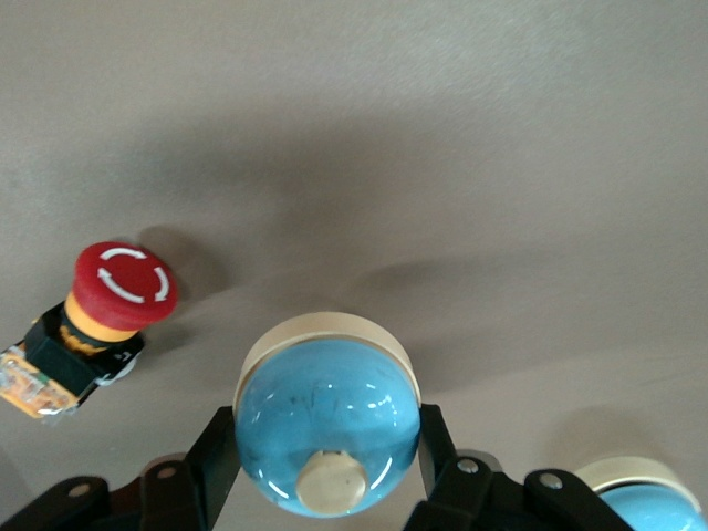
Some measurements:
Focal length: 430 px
In this picture, how far from the camera is the blue bell located at (328, 425)? Measure in meters.

0.12

